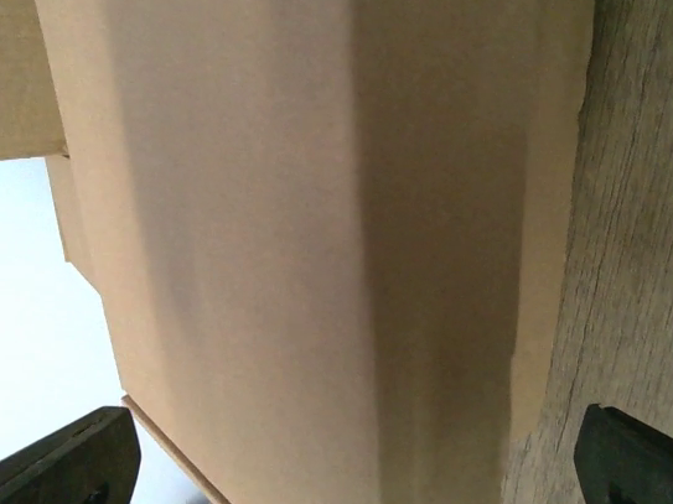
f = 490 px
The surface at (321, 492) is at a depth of 9.3 centimetres.
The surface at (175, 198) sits 10.7 centimetres from the camera.
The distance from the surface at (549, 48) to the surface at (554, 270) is 7.5 centimetres.
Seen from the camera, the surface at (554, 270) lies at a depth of 17.0 centimetres.
